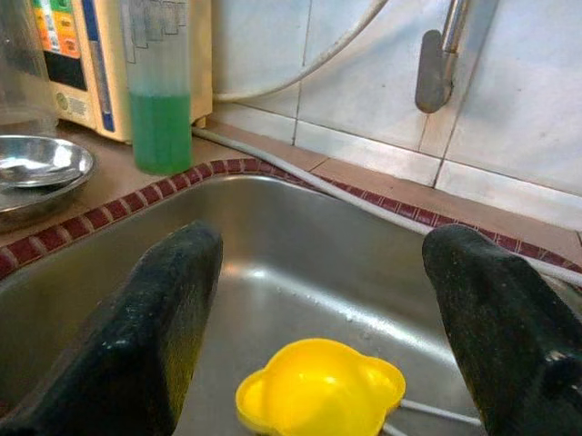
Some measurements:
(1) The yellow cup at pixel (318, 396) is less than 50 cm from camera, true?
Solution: yes
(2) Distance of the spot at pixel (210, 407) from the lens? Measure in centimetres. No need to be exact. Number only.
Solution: 33
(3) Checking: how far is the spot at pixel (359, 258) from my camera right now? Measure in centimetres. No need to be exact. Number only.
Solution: 40
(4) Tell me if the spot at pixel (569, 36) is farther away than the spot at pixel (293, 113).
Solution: no
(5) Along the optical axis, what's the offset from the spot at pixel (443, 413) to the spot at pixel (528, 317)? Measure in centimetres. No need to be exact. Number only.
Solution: -28
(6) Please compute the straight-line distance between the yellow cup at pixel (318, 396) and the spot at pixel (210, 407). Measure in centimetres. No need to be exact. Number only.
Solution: 10
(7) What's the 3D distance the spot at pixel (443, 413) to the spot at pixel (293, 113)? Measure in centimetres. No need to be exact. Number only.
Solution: 38
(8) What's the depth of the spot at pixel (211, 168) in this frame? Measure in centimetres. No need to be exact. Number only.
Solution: 42
